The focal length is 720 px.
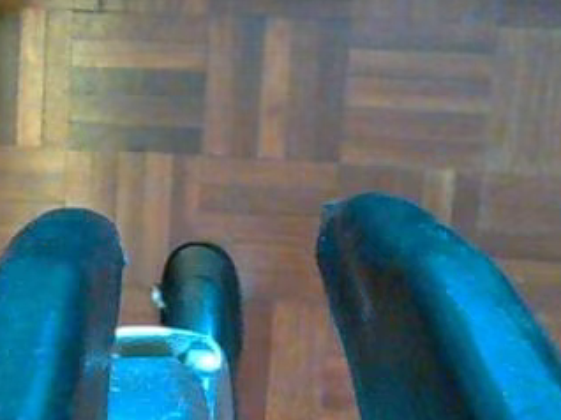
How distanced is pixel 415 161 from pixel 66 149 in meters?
0.327

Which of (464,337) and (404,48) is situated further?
(404,48)

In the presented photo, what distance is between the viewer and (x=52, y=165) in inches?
26.49

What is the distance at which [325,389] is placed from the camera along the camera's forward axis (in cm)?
67.6

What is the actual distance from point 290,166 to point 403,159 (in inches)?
4.10

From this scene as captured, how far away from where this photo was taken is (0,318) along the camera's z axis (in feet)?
0.208

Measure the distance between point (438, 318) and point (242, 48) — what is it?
63.1cm

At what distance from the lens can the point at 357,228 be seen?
0.089m

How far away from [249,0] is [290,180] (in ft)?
0.550

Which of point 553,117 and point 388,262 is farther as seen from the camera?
point 553,117

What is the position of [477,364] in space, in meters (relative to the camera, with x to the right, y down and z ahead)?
(0.017, 0.013, 0.062)

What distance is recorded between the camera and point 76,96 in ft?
2.210

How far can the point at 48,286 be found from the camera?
0.068m

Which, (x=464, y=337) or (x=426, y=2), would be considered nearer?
(x=464, y=337)

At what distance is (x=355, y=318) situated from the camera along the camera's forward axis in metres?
0.087

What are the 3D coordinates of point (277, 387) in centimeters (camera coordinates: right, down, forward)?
(-0.3, 17.0, 67.6)

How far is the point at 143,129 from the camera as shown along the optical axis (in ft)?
2.213

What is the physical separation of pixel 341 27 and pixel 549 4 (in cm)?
18.6

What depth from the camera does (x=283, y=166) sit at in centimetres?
67.6

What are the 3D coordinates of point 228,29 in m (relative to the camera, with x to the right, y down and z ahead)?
(-0.050, -0.165, 0.675)

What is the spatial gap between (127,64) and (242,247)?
0.202 metres
